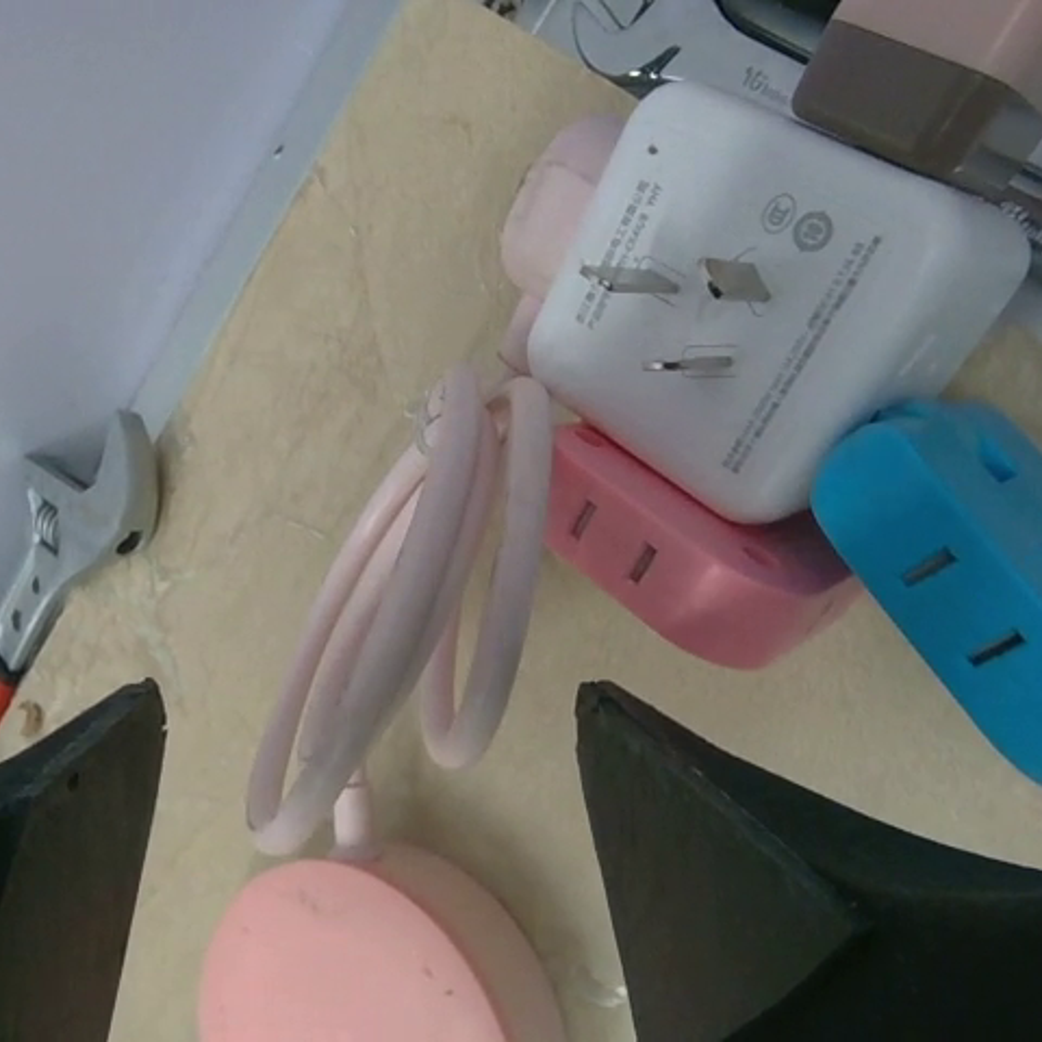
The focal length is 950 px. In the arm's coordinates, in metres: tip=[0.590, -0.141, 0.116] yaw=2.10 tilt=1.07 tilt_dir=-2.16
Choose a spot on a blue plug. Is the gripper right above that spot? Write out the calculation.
Blue plug: pixel (1025, 602)
Where the gripper would land: (370, 701)
Offset right in the image ≈ 0.085 m
Offset up in the image ≈ 0.015 m
Image right, in the arm's axes = (cos(yaw), sin(yaw)) = (cos(2.10), sin(2.10)) = (-0.505, 0.863)
Image up, in the arm's axes = (-sin(yaw), cos(yaw)) = (-0.863, -0.505)
Move = offset right × image right + offset up × image up = 0.085 × (-0.505, 0.863) + 0.015 × (-0.863, -0.505) = (-0.056, 0.066) m
Goal = tip + move = (0.590, -0.141) + (-0.056, 0.066) = (0.534, -0.075) m
Distance to move = √((-0.056)² + 0.066²) = 0.087 m
Lined up (within 0.02 m)? 0.087 ≥ 0.02, so no
